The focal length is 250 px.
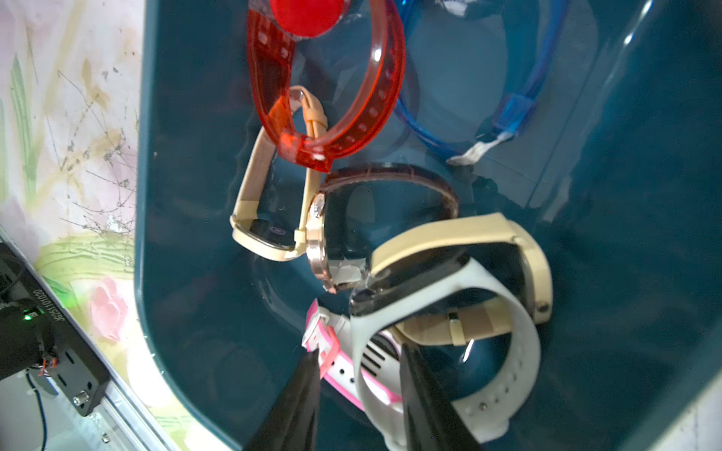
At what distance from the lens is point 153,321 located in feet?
0.367

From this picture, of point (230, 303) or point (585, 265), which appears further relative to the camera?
point (230, 303)

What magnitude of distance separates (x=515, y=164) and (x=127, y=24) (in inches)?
10.02

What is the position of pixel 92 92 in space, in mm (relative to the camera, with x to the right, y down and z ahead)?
(-204, -92, 195)

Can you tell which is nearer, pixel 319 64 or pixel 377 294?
pixel 377 294

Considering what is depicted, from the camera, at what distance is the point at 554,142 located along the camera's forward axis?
0.102 meters

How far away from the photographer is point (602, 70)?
93mm

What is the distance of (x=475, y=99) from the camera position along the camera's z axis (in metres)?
0.109

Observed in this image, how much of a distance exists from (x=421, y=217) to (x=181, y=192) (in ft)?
0.355

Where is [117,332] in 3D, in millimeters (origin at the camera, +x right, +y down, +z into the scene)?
(-230, 100, 243)

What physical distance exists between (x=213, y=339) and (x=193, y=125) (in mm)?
96

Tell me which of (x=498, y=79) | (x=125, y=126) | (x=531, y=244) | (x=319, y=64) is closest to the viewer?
(x=531, y=244)

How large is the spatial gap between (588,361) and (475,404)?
4.6 cm

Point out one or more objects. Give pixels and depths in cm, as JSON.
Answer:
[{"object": "white watch", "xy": [484, 410], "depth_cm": 9.8}, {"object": "pink-and-white watch", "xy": [340, 367], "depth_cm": 11.0}]

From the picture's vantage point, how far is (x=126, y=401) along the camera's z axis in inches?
10.22

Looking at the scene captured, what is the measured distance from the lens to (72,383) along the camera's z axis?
267 mm

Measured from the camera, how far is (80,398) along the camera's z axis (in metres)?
0.265

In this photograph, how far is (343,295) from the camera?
0.482 feet
